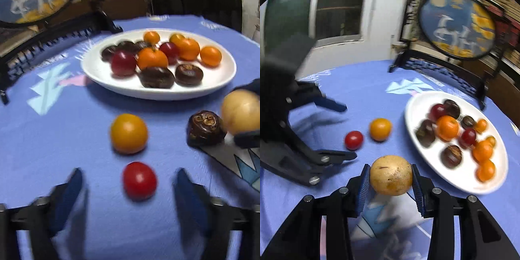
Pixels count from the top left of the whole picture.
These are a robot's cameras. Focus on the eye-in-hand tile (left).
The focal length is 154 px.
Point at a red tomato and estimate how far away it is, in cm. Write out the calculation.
Pixel: (139, 180)
Edges: (122, 181), (157, 181)
Size in the image = 157 − 122 = 35 px
Physical size ≈ 2.7 cm
Distance from the camera = focal length × physical size ÷ size in the image = 154 × 2.7 ÷ 35 = 11.9 cm
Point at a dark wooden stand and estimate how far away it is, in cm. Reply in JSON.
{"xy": [51, 39], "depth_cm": 33.0}
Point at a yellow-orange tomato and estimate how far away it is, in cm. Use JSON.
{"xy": [128, 133], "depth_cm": 13.2}
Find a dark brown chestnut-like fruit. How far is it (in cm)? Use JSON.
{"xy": [206, 128], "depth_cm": 13.6}
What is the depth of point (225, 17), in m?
0.931
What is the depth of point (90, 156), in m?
0.155
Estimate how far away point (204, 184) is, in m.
0.122
